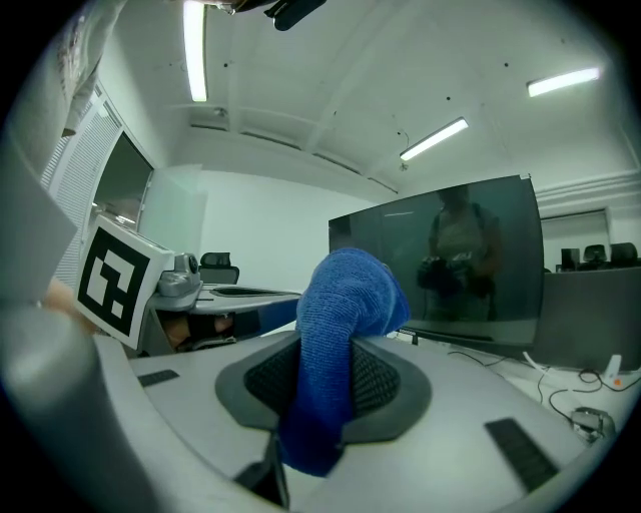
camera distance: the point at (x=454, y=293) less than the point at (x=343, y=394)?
No.
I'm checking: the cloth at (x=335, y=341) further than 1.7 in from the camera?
Yes.
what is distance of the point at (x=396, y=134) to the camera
83.4 in.
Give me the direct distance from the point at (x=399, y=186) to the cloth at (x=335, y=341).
178.3 in.
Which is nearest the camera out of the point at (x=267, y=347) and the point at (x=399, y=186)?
The point at (x=267, y=347).
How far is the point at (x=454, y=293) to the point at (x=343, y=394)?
13.5 in.
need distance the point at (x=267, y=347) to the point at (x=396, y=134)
130.1 in.
